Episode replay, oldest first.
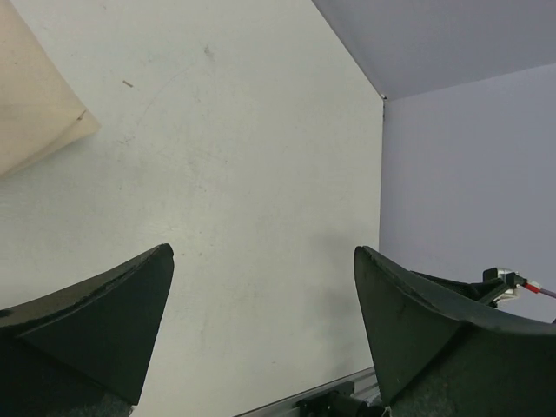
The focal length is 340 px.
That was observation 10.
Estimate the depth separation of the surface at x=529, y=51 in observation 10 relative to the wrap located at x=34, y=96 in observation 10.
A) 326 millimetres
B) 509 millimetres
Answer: B
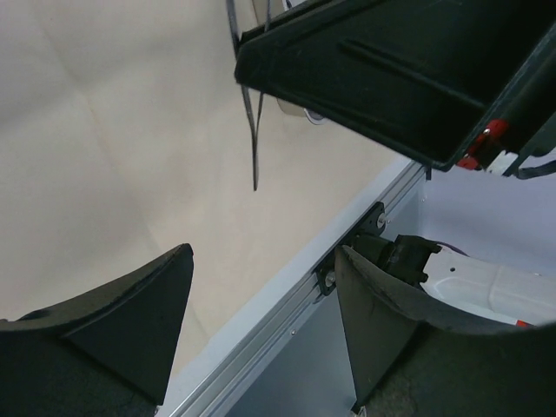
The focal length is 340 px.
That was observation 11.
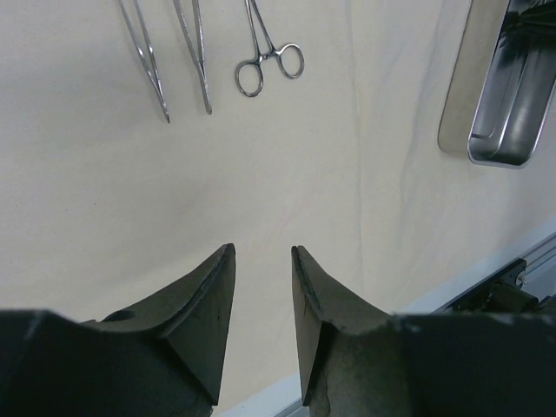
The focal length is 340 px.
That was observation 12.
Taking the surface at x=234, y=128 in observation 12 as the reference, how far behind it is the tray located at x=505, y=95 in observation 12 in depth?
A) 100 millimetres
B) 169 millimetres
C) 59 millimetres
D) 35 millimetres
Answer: B
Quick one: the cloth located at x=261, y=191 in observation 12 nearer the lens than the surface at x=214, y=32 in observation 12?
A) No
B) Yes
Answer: A
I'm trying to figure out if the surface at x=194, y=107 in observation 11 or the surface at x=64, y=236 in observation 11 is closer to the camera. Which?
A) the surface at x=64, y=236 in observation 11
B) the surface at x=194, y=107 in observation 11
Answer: A
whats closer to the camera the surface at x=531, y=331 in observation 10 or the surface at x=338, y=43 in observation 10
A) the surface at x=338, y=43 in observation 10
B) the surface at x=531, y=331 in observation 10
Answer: B
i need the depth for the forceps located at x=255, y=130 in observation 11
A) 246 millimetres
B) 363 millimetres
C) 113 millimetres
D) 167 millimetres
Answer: B
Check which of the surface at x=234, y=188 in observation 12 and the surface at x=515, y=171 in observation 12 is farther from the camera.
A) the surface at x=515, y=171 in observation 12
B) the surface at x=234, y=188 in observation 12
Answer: A
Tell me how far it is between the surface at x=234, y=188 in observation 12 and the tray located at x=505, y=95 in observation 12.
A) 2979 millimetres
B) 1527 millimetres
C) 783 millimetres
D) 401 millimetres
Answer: D
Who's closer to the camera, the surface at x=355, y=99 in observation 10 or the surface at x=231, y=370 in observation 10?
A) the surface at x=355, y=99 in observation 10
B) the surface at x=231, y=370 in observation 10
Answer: B
